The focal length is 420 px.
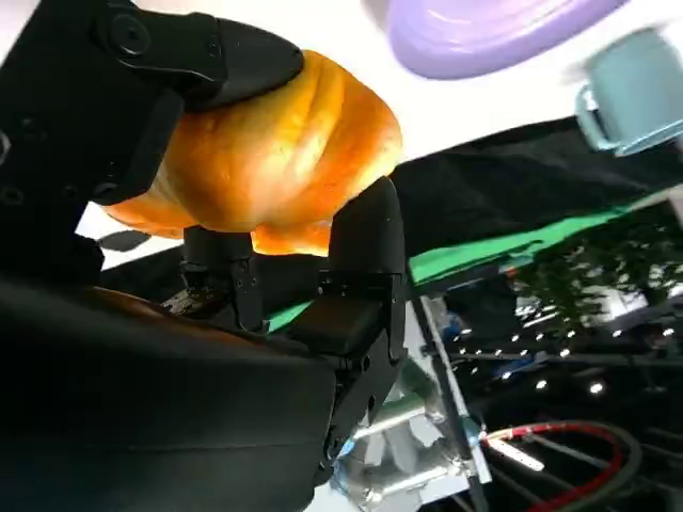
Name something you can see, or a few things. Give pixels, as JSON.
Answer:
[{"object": "roll", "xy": [267, 160]}]

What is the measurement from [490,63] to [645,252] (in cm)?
413.8

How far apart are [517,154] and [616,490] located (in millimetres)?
3599

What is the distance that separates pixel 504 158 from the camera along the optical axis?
93.1 centimetres

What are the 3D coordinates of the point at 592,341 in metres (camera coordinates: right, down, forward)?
(2.841, 0.930, 4.702)

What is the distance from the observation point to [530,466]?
3.916 metres

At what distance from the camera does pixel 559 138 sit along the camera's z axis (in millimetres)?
951

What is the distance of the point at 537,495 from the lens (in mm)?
3609

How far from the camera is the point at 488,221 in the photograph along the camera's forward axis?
88.2 cm

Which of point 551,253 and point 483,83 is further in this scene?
point 551,253

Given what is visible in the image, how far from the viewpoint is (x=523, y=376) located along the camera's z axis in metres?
4.977

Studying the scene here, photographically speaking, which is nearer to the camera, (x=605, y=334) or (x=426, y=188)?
(x=426, y=188)

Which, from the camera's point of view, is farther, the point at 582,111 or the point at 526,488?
the point at 526,488

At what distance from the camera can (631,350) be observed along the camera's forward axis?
445.7cm

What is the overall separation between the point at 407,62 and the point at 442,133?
0.738 feet

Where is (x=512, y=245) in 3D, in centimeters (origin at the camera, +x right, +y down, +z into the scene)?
(41.6, -3.5, 101.9)

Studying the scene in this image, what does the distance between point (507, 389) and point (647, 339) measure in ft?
5.117

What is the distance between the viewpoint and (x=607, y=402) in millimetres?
4545
